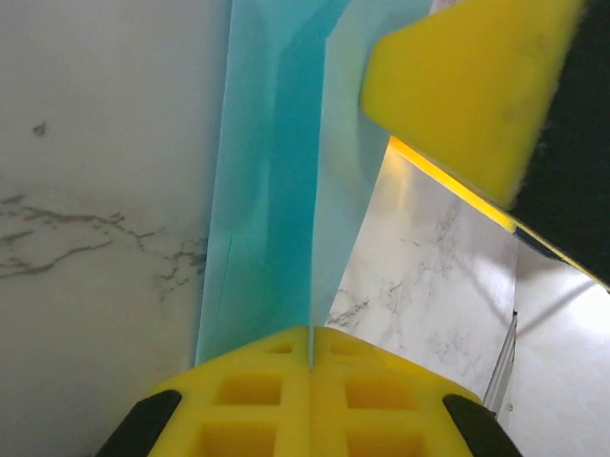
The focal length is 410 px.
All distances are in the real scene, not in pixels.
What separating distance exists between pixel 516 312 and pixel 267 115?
630 millimetres

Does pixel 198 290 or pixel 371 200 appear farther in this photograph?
pixel 371 200

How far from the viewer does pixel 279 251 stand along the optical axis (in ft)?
0.305

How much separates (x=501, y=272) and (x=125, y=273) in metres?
0.438

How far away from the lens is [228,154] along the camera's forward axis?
7.9cm

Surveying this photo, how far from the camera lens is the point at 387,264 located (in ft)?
0.513

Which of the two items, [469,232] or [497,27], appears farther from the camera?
[469,232]

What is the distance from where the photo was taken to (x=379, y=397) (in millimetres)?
71

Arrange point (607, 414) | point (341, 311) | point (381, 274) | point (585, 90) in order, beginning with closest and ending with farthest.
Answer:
point (585, 90), point (341, 311), point (381, 274), point (607, 414)

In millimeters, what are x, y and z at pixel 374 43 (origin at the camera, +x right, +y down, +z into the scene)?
(15, -39, 85)

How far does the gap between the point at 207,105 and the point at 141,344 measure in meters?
0.043

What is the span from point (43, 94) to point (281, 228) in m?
0.052

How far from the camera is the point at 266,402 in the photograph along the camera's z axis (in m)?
0.072

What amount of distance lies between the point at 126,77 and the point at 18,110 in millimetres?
16

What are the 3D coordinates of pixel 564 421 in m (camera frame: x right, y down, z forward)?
(0.384, 0.286, 0.602)

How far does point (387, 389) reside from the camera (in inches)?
2.74

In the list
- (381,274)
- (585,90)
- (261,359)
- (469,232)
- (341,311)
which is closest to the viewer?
(585,90)

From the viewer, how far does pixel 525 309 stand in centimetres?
59.7

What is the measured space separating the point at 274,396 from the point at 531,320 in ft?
2.079

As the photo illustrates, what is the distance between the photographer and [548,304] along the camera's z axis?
57.8cm

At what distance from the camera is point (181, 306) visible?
7.5 centimetres

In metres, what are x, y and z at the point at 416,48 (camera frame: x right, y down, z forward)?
(0.020, -0.031, 0.071)
